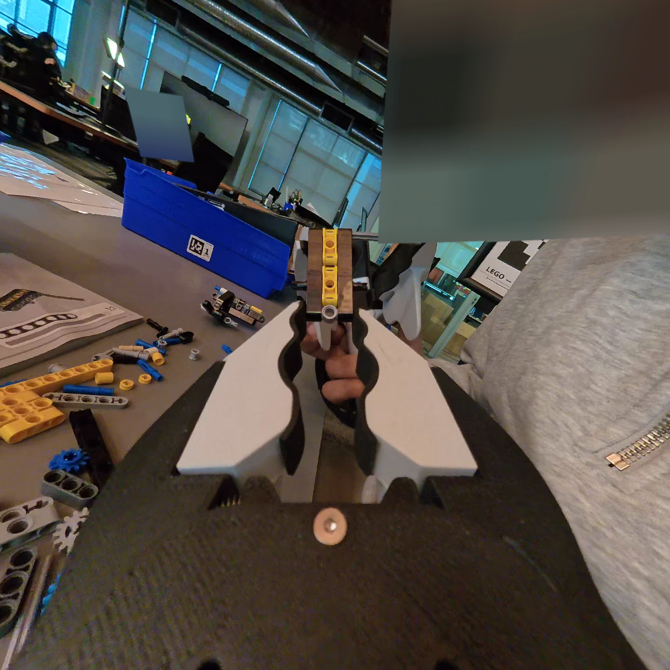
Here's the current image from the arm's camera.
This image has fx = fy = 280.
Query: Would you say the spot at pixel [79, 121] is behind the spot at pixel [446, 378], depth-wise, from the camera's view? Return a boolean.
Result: true
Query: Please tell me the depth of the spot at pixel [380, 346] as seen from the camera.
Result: 4.1 inches
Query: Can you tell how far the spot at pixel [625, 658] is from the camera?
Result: 1.6 inches
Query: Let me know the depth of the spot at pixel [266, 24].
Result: 153.7 inches
